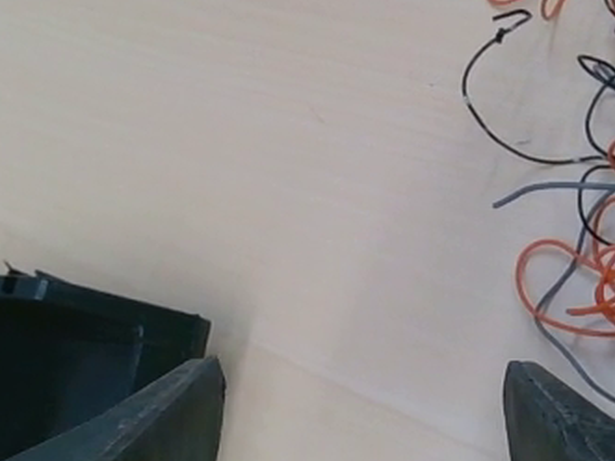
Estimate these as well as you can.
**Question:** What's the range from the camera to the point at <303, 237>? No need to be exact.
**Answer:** 34 centimeters

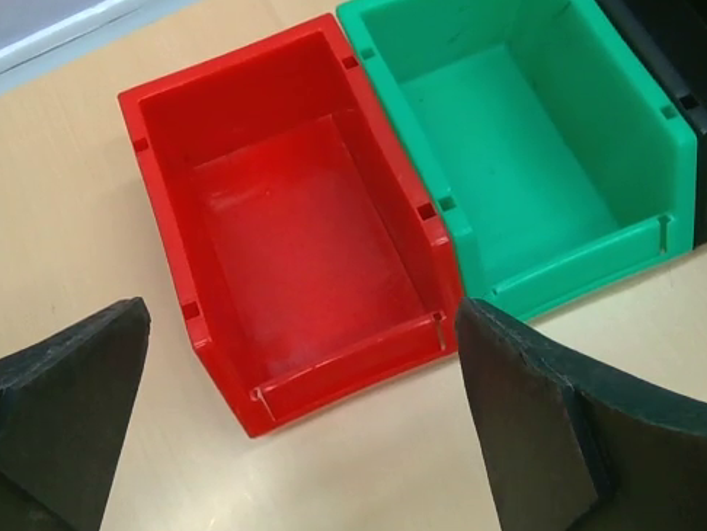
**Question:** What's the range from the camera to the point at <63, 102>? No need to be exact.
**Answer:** 37 centimeters

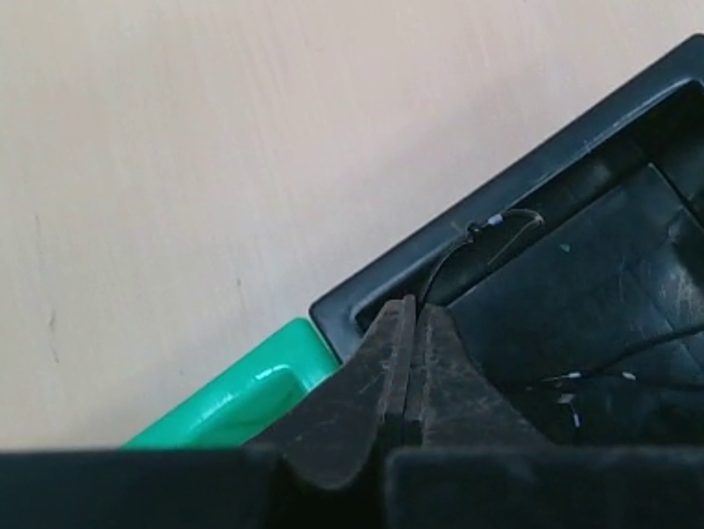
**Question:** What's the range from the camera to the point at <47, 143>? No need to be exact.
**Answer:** 30 centimeters

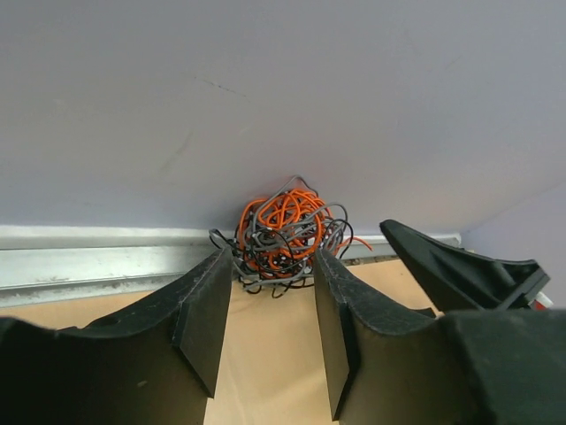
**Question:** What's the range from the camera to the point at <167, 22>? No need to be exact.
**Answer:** 10 centimeters

